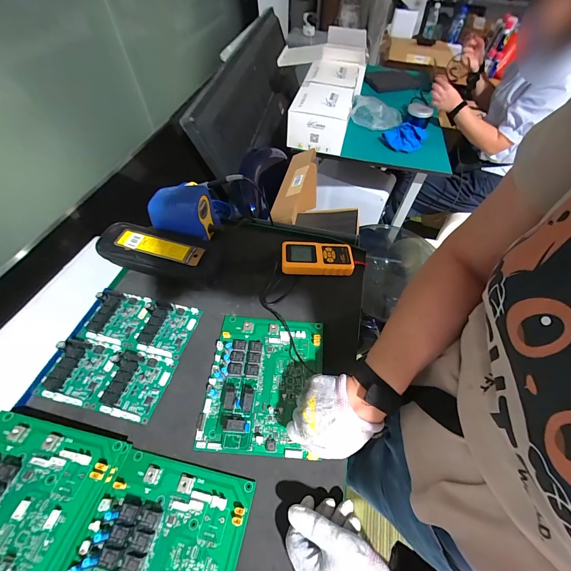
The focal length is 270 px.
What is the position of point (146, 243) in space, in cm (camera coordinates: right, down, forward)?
(-26.5, -8.0, 52.8)

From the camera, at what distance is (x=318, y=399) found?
32.6 centimetres

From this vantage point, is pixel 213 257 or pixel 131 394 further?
pixel 213 257

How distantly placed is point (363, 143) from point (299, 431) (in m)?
1.00

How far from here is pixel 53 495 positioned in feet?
1.07

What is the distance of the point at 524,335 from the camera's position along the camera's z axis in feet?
0.58

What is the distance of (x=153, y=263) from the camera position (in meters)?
0.51

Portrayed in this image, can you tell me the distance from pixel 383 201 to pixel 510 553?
115.2 centimetres

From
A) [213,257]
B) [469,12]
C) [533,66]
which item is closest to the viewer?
[213,257]

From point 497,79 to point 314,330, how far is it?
6.214ft

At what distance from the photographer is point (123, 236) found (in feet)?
1.75

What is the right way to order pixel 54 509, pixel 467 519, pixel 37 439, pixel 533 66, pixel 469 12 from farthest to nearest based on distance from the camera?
pixel 469 12
pixel 533 66
pixel 37 439
pixel 54 509
pixel 467 519

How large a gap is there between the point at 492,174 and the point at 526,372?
1.29m

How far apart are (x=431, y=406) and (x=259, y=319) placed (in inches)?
11.40

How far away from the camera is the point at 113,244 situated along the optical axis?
525 millimetres

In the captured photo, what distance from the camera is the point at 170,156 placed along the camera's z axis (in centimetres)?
114.0

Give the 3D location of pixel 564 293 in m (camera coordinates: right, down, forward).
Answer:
(0.170, 0.004, 0.160)

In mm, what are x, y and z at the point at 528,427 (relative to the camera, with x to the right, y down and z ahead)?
(154, 90, 169)

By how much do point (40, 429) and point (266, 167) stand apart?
0.81m

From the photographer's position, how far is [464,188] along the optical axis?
1.12 m

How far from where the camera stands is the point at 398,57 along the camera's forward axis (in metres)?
1.41

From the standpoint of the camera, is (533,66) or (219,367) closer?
(219,367)

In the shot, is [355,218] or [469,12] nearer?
[355,218]
